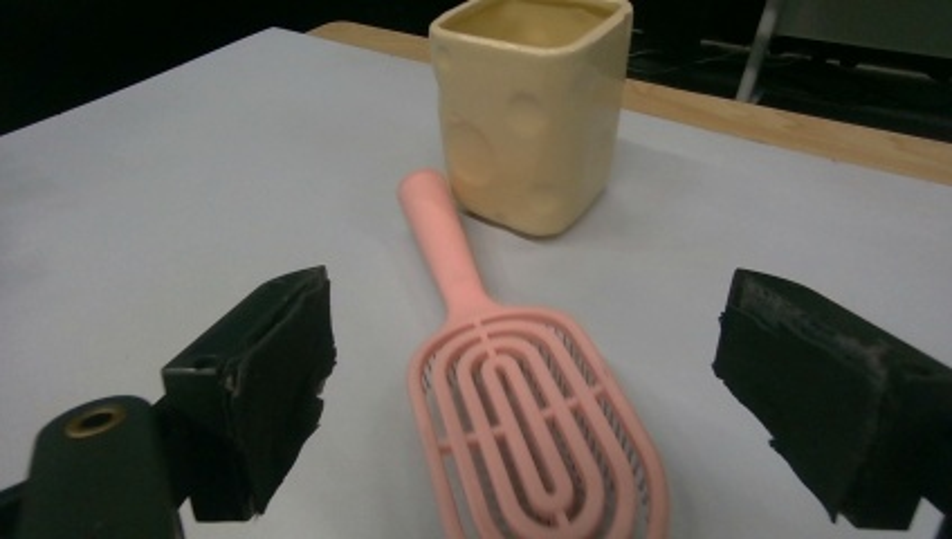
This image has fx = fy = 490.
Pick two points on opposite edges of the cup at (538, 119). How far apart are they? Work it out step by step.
Real size: about 9.8 cm
Edges: (441, 119), (618, 119)
Apparent size = 618 - 441 = 177 px
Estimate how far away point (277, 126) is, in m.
0.410
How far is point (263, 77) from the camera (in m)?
0.485
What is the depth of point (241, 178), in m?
0.357
